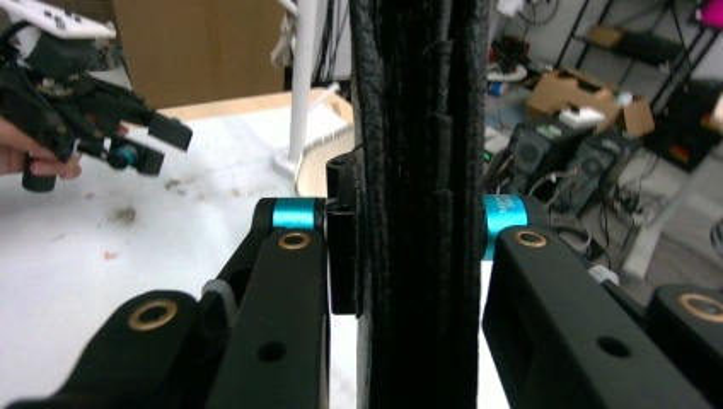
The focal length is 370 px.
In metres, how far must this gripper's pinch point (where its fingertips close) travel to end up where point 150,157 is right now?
0.262

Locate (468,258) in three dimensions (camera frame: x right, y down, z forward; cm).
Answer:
(2.0, 1.0, 6.9)

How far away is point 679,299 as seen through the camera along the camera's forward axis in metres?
0.063

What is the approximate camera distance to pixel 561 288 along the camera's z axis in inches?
2.48

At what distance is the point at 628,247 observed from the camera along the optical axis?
1527 mm

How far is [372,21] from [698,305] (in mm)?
74

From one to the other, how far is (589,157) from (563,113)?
215 mm

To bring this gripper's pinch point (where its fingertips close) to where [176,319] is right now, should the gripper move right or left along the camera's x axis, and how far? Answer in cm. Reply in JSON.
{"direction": "left", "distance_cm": 3.8}

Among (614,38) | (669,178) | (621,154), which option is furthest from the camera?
(614,38)

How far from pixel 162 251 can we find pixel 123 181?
12.6 centimetres

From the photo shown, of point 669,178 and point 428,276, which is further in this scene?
point 669,178

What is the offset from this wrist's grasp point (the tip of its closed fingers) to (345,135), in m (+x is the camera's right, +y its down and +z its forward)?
(-0.025, -0.077, 0.268)

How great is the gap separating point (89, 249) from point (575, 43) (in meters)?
3.286

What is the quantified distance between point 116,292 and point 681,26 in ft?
10.064

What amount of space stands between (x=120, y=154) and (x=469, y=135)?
11.92 inches

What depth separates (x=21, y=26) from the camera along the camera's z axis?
0.267 metres

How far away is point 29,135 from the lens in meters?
0.284

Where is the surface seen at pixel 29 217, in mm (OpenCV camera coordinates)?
(-319, 13, 354)

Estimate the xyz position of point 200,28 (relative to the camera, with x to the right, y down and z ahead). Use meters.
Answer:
(-0.761, -0.833, 1.744)

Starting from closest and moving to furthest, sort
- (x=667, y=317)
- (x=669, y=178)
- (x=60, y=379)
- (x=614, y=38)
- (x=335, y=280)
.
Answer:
(x=667, y=317) → (x=335, y=280) → (x=60, y=379) → (x=669, y=178) → (x=614, y=38)

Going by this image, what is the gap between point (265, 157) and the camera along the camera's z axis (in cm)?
49.3

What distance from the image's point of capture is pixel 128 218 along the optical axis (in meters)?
0.372

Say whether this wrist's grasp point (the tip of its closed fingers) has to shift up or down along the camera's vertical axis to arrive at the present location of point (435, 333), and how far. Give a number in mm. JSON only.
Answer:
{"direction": "down", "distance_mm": 18}

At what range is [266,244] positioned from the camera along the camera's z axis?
0.076 metres

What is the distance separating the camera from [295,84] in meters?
0.415

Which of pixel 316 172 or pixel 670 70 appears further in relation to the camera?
pixel 670 70

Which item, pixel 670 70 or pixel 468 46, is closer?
pixel 468 46
